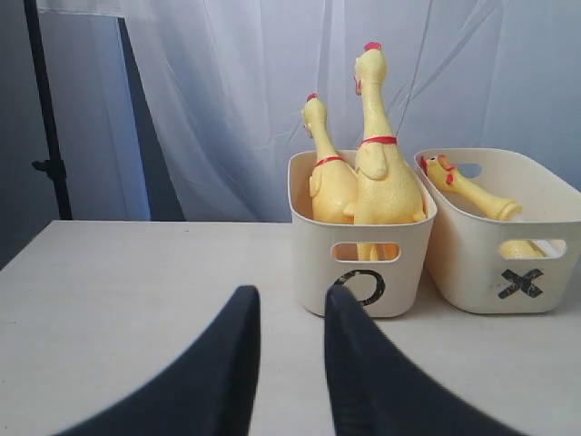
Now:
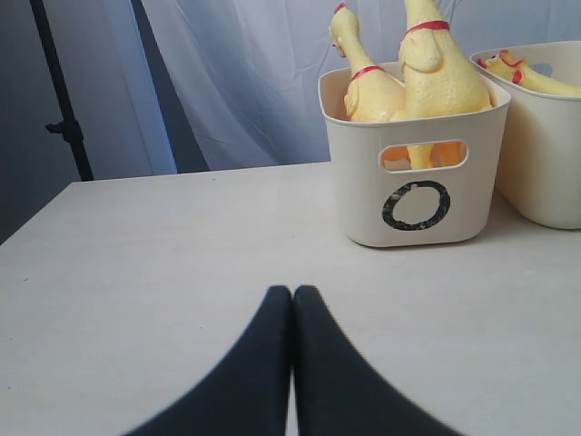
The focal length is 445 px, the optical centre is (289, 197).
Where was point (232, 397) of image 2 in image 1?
on the gripper
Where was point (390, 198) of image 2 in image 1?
[338, 280]
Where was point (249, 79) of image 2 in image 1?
[227, 136]
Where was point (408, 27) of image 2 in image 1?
[364, 137]
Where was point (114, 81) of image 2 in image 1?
[99, 119]
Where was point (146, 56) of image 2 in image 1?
[133, 103]
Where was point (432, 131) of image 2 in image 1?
[373, 235]
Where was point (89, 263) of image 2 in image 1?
[72, 310]
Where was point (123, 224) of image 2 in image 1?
[103, 272]
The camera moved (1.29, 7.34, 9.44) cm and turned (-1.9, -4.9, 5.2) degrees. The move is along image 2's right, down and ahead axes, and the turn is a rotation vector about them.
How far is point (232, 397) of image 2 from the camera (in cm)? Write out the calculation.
In image 1: it moves with the camera, so can't triangulate
Depth ≈ 6.8 cm
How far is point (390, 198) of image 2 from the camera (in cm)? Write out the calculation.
In image 1: (338, 280)
Lens distortion: small
Without the rotation = (338, 280) rotated by (1.9, 4.9, -5.2) degrees = (383, 259)
Parallax in y = 259 − 198 = 61 px
Pixels from centre = 259 − 197 = 62 px
Depth = (focal length × move down − pixels from centre × move ahead) / parallax = (445 × 7.34 − 62 × 9.44) / 61 = (3266.3 − 585.28) / 61 = 2681.02 / 61 = 44.0 cm
